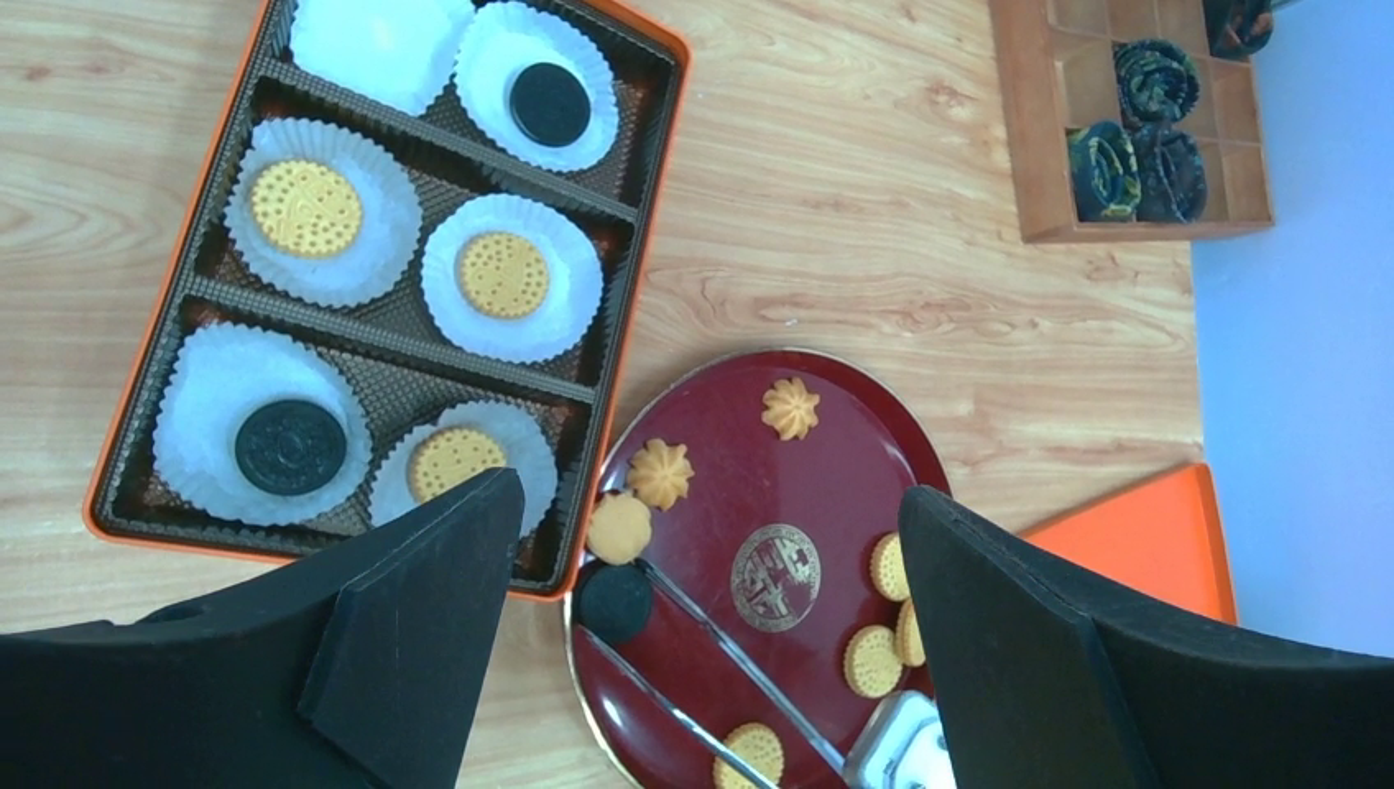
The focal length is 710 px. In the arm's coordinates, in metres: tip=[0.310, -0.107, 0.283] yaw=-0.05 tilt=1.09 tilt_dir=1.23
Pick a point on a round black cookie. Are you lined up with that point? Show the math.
Round black cookie: pixel (293, 442)
Where the gripper would land if it went straight down: (475, 494)
Error right in the picture ≈ -0.087 m
Error up in the picture ≈ 0.022 m
Picture right, in the arm's axes = (cos(yaw), sin(yaw)) = (cos(-0.05), sin(-0.05)) = (0.999, -0.050)
Picture up, in the arm's axes = (-sin(yaw), cos(yaw)) = (0.050, 0.999)
Move = error right · picture right + error up · picture up = -0.087 · (0.999, -0.050) + 0.022 · (0.050, 0.999) = (-0.086, 0.026) m
Target = tip + move = (0.310, -0.107) + (-0.086, 0.026) = (0.224, -0.081) m
Distance to move = √((-0.086)² + 0.026²) = 0.090 m
Lined up (within 0.02 m)? 0.090 ≥ 0.02, so no
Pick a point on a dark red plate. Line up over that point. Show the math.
Dark red plate: pixel (776, 579)
Where the gripper would land if it went straight down: (475, 494)
Error right in the picture ≈ 0.197 m
Error up in the picture ≈ -0.051 m
Picture right, in the arm's axes = (cos(yaw), sin(yaw)) = (cos(-0.05), sin(-0.05)) = (0.999, -0.050)
Picture up, in the arm's axes = (-sin(yaw), cos(yaw)) = (0.050, 0.999)
Move = error right · picture right + error up · picture up = 0.197 · (0.999, -0.050) + (-0.051) · (0.050, 0.999) = (0.194, -0.061) m
Target = tip + move = (0.310, -0.107) + (0.194, -0.061) = (0.504, -0.168) m
Distance to move = √(0.194² + (-0.061)²) = 0.203 m
Already lined up (within 0.02 m)? 0.203 ≥ 0.02, so no
